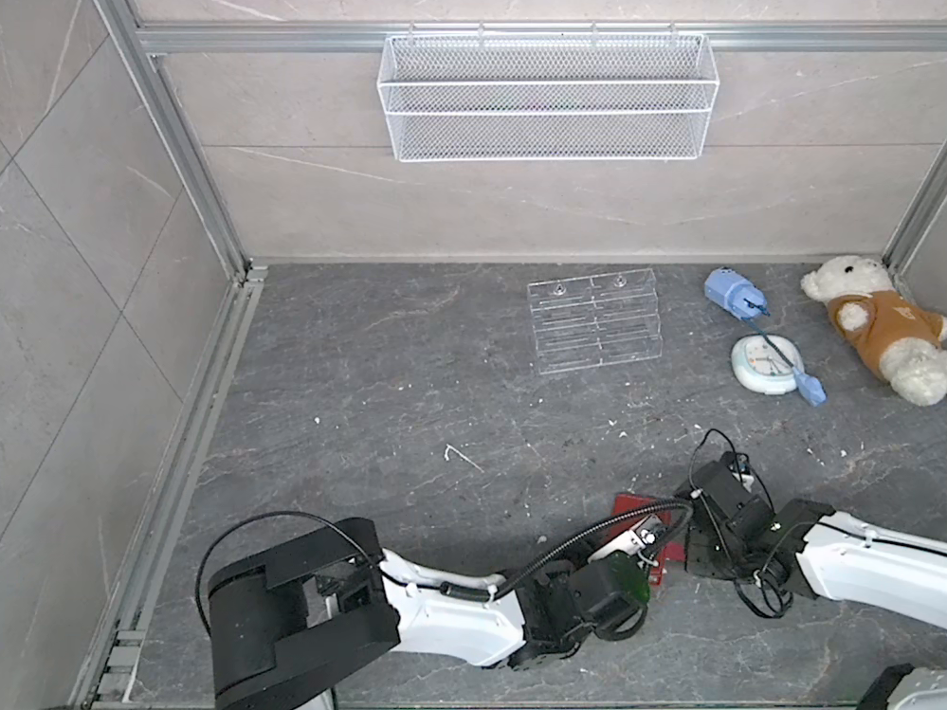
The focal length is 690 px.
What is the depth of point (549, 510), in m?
0.94
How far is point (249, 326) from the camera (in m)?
1.15
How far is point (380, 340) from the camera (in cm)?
112.2
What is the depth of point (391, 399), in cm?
105.1
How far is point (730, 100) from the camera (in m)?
1.02
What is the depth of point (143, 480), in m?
0.99
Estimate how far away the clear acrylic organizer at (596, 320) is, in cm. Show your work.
Edges: (591, 275), (601, 365)
Physical size: about 14.2 cm
Size in the image = sqrt((601 - 591)^2 + (365 - 275)^2) = 91 px
Distance = focal length * physical size / size in the image = 690 * 14.2 / 91 = 107.7 cm
